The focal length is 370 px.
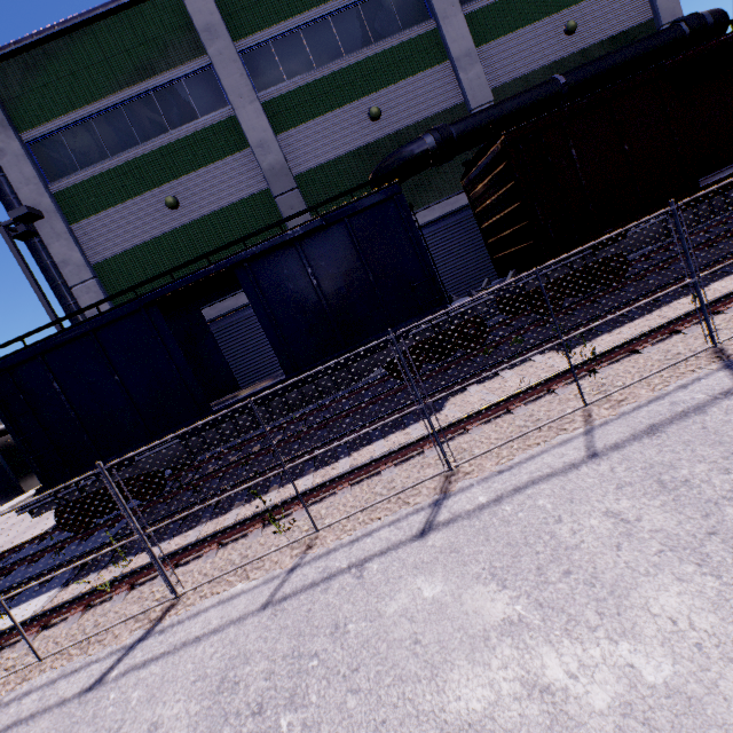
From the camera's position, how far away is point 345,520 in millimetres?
5082

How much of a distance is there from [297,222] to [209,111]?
4941 millimetres

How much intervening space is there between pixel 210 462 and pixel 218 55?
13.9 m

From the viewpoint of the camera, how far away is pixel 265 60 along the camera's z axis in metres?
13.1

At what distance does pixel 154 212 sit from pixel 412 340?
35.5 ft

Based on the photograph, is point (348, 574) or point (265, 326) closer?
point (348, 574)

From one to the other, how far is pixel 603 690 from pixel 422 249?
8.46 metres

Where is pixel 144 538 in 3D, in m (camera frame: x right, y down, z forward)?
(-2.98, 2.31, 4.92)

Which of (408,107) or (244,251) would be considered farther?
(408,107)

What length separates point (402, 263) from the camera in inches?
362

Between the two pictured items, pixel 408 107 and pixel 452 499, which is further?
pixel 408 107

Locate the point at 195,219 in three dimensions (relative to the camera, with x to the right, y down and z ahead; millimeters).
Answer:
(-6271, -5390, 13422)

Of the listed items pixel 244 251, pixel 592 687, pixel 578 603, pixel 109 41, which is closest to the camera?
pixel 592 687

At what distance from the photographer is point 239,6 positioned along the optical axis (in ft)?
41.8

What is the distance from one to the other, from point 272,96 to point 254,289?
350 inches

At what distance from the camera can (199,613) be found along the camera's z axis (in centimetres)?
460

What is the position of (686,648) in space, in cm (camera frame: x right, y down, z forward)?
(211, 186, 242)

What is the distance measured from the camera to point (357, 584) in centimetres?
390

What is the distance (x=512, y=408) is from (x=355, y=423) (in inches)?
173

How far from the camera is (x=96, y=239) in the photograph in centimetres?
1322

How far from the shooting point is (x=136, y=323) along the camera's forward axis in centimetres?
883

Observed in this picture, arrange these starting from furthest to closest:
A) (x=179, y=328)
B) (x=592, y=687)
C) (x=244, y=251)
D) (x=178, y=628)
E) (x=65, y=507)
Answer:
1. (x=179, y=328)
2. (x=65, y=507)
3. (x=244, y=251)
4. (x=178, y=628)
5. (x=592, y=687)

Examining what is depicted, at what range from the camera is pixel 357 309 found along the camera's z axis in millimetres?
9242
